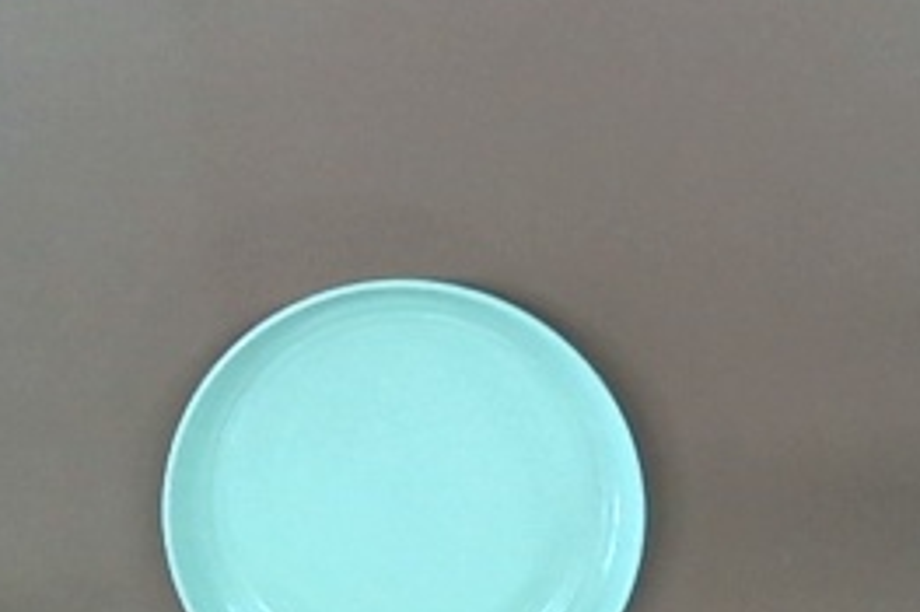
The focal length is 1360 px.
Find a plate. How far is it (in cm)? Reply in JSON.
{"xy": [404, 470], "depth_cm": 57.2}
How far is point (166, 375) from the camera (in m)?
0.571
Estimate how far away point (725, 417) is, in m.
0.573
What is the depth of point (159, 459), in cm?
57.6
